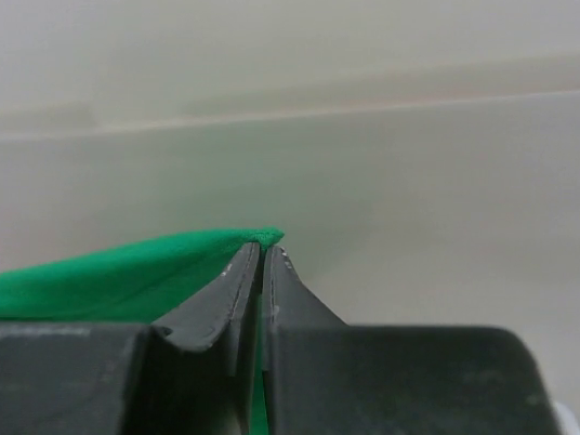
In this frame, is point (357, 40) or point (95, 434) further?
point (357, 40)

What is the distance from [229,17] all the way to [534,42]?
0.321m

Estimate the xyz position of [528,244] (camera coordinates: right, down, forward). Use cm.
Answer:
(29.0, 3.2, 51.9)

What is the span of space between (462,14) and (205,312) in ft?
1.465

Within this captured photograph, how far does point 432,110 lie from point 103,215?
49.8 centimetres

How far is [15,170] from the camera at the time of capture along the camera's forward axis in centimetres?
65.2

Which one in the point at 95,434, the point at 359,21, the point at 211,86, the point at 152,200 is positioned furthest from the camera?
the point at 152,200

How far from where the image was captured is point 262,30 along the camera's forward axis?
474 millimetres

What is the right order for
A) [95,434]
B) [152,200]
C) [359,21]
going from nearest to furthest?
[95,434]
[359,21]
[152,200]

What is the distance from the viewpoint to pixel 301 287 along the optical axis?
0.106m

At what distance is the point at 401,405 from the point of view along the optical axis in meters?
0.032

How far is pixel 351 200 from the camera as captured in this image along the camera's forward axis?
54.5 cm

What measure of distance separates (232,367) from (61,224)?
27.65 inches

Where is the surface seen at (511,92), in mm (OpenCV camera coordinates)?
(234, -132, 447)

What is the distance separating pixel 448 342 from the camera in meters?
0.035

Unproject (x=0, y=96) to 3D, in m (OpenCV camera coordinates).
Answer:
(-0.419, -0.175, 0.594)

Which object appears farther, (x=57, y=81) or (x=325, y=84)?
(x=57, y=81)

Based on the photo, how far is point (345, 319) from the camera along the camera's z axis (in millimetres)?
640

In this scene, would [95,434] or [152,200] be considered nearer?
[95,434]

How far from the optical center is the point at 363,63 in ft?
1.530

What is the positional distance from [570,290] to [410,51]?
0.361 metres

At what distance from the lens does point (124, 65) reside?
1.737 ft

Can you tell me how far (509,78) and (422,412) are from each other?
49.1cm
